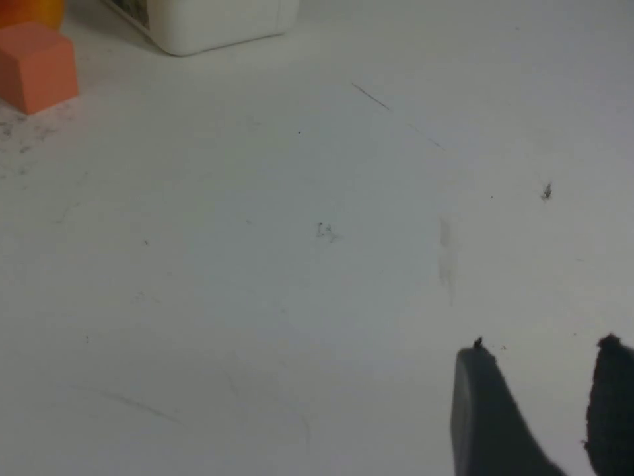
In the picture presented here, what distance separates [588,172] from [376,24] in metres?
0.22

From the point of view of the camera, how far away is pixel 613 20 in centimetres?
54.4

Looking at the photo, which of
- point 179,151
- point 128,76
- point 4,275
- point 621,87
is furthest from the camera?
point 621,87

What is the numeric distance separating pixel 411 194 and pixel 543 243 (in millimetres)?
74

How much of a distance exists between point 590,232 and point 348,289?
5.68 inches

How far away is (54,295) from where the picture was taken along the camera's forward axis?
259 mm

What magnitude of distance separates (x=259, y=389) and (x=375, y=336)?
5.7cm

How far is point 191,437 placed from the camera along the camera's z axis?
21.7cm

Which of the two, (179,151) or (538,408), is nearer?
(538,408)

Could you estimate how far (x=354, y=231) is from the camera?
307 millimetres

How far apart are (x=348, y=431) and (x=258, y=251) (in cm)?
10.1

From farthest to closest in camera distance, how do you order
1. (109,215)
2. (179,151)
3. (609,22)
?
(609,22) → (179,151) → (109,215)

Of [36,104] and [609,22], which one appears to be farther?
[609,22]

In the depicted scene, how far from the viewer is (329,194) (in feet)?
1.07

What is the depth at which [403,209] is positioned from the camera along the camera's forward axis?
1.063 feet

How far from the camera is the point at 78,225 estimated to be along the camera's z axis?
0.958 ft

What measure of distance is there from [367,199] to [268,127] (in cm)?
8.5

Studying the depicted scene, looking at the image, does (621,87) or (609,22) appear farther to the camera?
(609,22)

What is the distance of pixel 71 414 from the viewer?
8.64 inches

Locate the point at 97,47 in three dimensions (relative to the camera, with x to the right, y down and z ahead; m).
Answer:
(-0.154, -0.133, 0.423)

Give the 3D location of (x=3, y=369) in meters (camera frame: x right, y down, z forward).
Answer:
(-0.121, 0.051, 0.231)

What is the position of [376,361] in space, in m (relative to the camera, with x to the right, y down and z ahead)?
(0.025, 0.052, 0.250)

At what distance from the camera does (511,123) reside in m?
0.40
